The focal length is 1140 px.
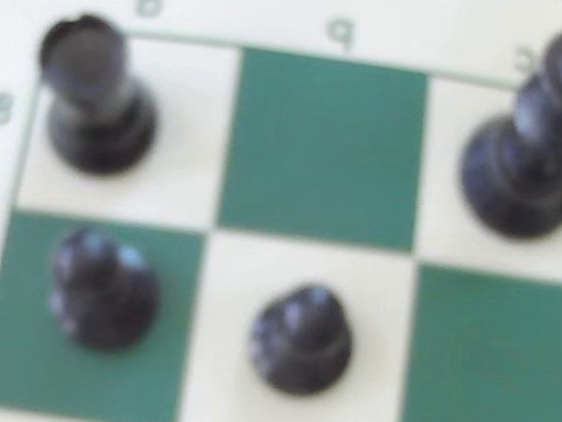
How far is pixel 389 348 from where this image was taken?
201mm

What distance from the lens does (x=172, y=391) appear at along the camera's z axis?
0.20 m

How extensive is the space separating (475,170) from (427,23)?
1.35 inches

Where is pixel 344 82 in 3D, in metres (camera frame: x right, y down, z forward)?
(0.012, -0.025, 0.216)

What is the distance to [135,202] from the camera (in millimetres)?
207

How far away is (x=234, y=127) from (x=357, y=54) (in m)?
0.03

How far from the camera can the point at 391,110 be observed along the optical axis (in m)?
0.21

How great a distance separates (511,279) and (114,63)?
3.21 inches

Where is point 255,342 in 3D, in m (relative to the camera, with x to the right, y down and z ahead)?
(-0.004, 0.022, 0.193)

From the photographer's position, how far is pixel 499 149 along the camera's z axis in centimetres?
19.7

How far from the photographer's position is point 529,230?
0.20 meters

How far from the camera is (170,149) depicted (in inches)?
8.29

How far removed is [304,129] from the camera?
21.3 cm

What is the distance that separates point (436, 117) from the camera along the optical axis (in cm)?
21.4

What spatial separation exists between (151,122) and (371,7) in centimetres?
5.1

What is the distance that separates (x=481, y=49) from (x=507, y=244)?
1.59 inches

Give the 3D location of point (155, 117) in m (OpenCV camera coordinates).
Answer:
(-0.023, -0.017, 0.210)
